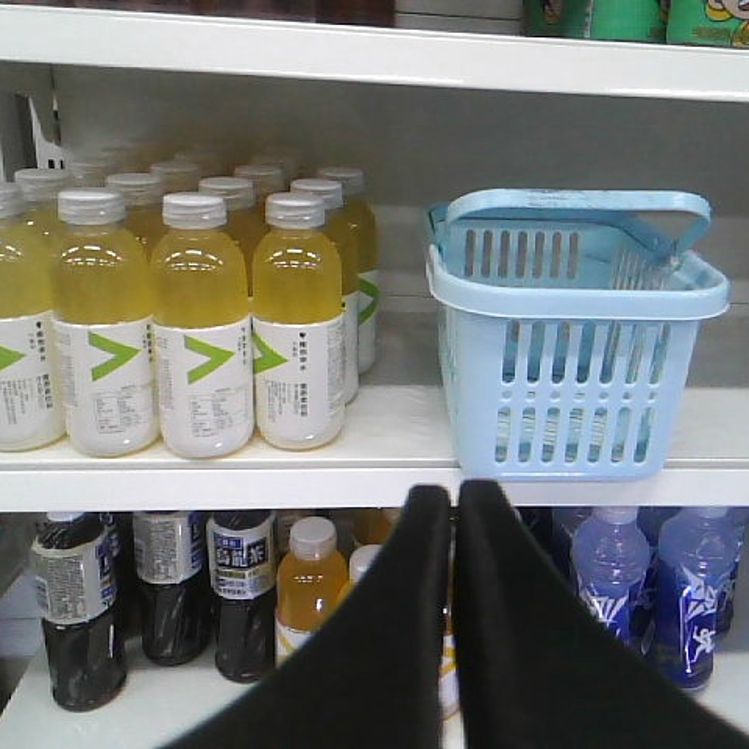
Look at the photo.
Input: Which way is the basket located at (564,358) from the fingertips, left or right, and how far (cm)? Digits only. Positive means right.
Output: 7.9
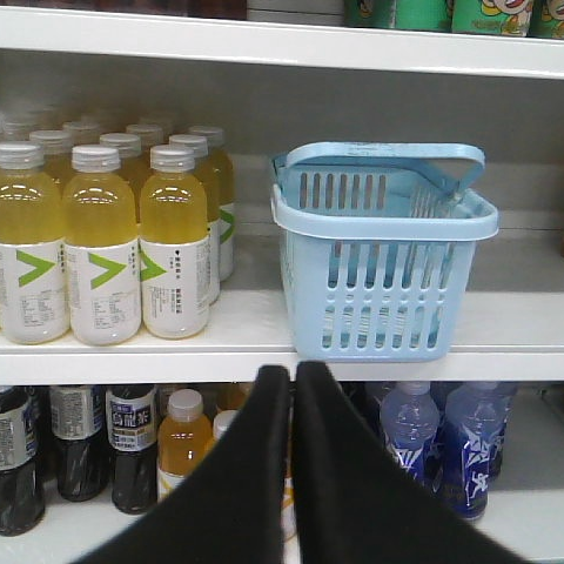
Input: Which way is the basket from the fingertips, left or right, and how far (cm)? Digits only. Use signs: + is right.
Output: 7.8
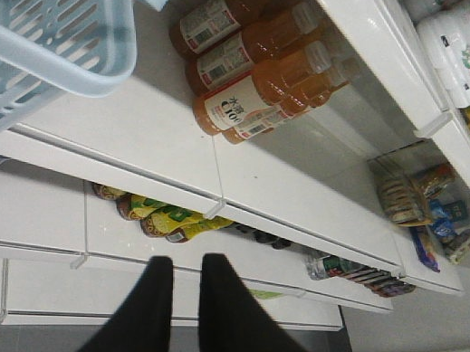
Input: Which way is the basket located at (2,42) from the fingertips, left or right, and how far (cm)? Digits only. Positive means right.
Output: -9.3
